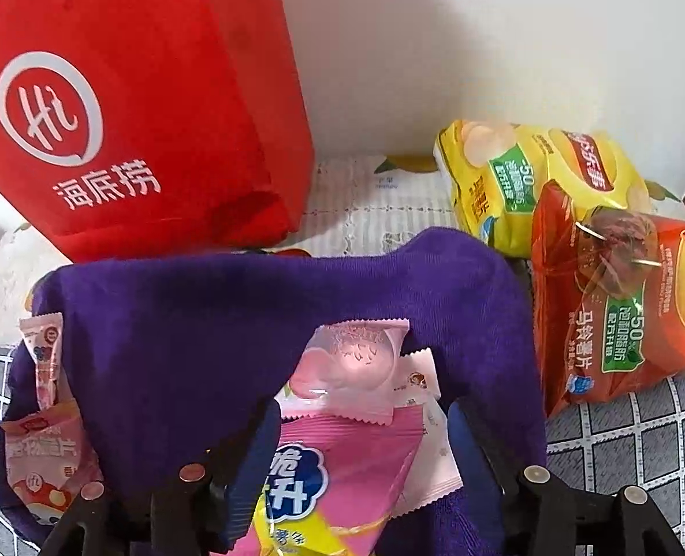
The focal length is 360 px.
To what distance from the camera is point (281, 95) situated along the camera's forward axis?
7.69 inches

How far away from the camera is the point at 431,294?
18.1cm

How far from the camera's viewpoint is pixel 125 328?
0.215 meters

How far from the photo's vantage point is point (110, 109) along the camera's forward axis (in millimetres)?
132

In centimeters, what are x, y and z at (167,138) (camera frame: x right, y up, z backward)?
(-8.8, 7.1, -15.4)

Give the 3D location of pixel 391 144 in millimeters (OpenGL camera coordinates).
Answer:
(41, 115, -289)

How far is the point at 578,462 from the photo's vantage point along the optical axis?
14.2 cm

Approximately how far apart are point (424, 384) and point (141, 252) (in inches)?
8.41

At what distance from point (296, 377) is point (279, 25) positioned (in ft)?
0.677

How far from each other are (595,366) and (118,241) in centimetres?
31.3

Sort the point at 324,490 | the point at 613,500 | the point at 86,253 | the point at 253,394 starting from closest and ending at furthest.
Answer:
the point at 613,500 < the point at 324,490 < the point at 253,394 < the point at 86,253

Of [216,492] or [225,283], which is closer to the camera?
[216,492]

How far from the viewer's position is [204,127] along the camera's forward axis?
0.151m

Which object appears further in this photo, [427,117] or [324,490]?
[427,117]

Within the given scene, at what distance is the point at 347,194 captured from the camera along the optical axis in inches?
10.59

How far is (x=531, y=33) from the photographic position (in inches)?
7.60

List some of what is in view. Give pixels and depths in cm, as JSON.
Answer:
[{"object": "shiny orange foil chip bag", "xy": [646, 313], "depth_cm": 13.5}]

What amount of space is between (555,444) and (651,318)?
8.7 cm
